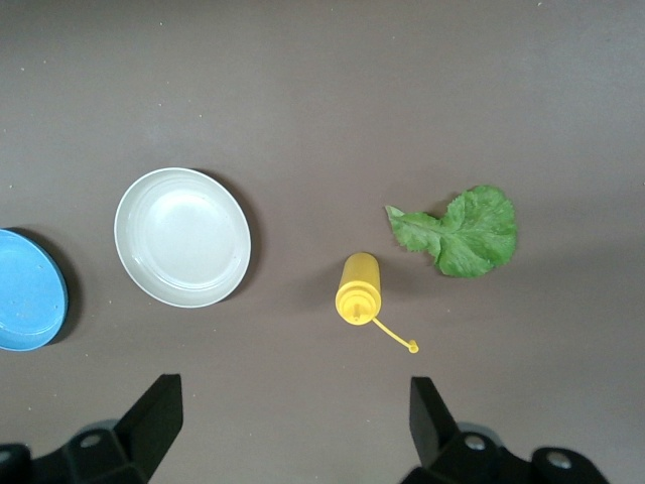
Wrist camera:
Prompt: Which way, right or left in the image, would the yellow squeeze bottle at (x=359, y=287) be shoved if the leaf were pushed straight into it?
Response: left

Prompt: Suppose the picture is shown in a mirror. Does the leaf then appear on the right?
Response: no

